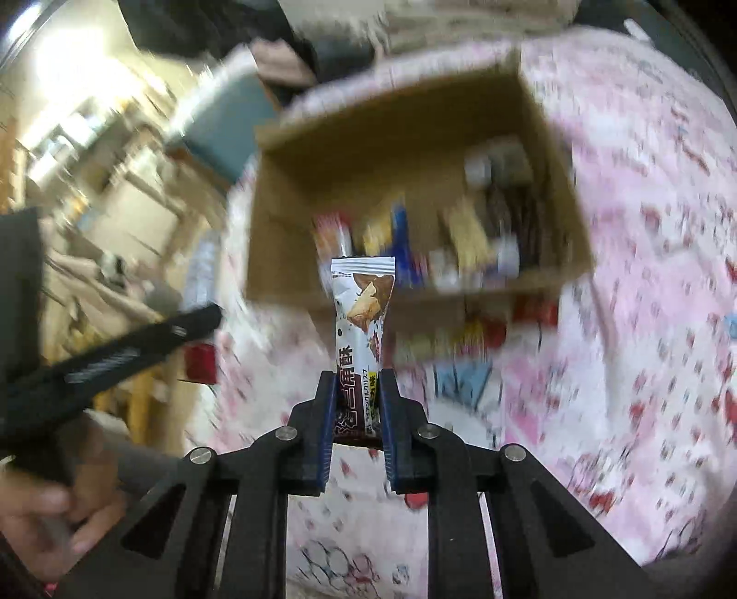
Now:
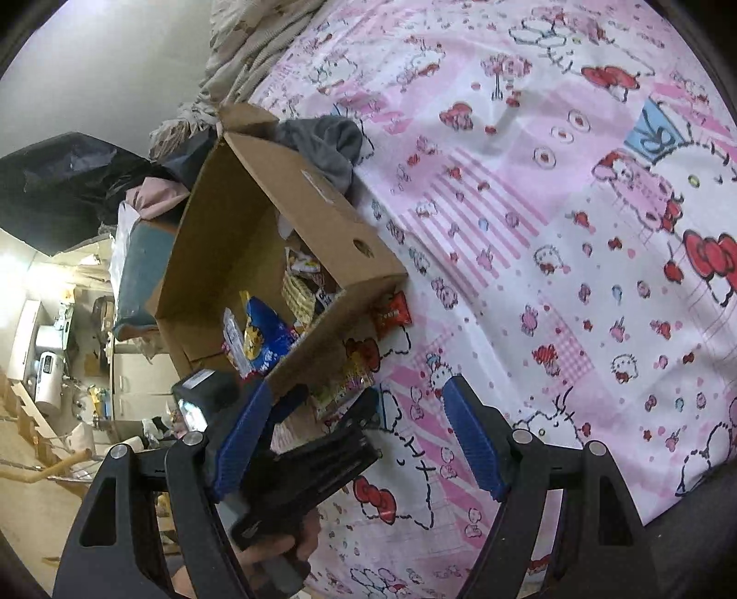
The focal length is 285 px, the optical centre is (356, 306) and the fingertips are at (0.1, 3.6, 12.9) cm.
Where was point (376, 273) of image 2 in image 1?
[565, 276]
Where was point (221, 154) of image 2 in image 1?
[498, 85]
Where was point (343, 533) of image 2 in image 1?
[333, 498]
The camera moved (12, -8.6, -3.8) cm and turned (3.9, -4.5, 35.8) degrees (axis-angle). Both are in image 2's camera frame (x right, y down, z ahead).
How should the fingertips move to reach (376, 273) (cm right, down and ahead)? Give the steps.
Same point in image 1: (565, 276)
Lens distortion: too large to triangulate
Estimated depth ≈ 18.9 cm
Right of the camera = (x − centre x) × depth / focal length = (376 − 356) × 18.9 / 285 = 1.3 cm
Down from the camera = (y − centre y) × depth / focal length = (273 − 306) × 18.9 / 285 = -2.2 cm
From the fingertips = (right, down, depth) − fingertips = (1.3, -2.2, 18.9) − (0.1, 3.6, 12.9) = (1.2, -5.8, 6.0) cm
Between the fingers? no
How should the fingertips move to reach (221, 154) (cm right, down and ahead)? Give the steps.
Same point in image 1: (498, 85)
Lens distortion: too large to triangulate
Estimated depth ≈ 20.7 cm
Right of the camera ≈ -12.1 cm
Down from the camera ≈ -13.6 cm
From the fingertips = (right, down, depth) − fingertips = (-12.1, -13.6, 20.7) − (0.1, 3.6, 12.9) = (-12.2, -17.2, 7.8) cm
Between the fingers? no
